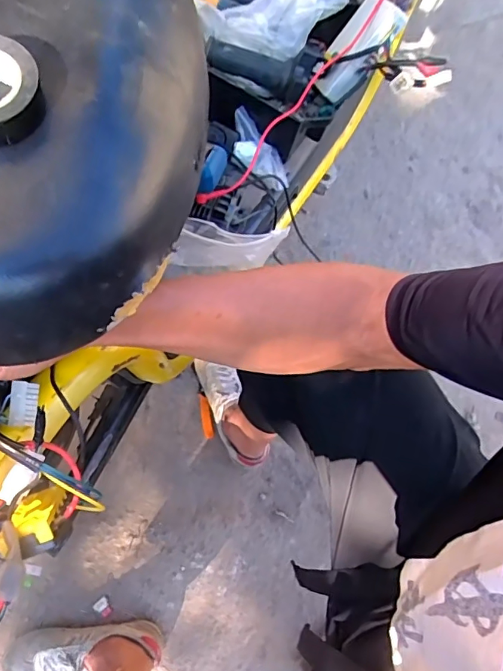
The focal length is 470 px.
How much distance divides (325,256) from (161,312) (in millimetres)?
755

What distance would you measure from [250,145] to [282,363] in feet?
1.21

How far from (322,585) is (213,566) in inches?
11.96

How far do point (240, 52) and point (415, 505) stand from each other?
56.1 centimetres

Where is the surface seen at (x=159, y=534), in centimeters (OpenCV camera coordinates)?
(-17.2, 36.9, 81.6)

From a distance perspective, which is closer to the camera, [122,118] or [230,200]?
[122,118]

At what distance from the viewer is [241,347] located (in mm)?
383

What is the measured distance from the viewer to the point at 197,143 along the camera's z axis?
324 mm

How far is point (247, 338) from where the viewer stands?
378 mm

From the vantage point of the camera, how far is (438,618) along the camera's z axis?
303mm

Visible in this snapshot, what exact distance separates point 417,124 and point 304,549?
3.231 feet

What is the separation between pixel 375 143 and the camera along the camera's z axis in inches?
46.59

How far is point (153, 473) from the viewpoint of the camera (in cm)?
84.6

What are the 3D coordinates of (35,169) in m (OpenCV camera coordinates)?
(-0.115, -0.086, 0.237)

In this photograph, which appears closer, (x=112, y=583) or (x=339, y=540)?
(x=339, y=540)

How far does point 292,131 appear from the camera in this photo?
0.64 meters

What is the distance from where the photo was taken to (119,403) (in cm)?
66.4

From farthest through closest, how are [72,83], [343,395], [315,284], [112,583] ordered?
1. [112,583]
2. [343,395]
3. [315,284]
4. [72,83]

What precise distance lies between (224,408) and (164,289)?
0.53 m

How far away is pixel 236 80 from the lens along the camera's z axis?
63.1cm

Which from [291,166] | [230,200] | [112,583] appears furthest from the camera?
[112,583]

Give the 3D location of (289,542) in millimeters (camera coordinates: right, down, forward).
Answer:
(59, 378, 852)

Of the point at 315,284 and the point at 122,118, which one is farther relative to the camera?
the point at 315,284
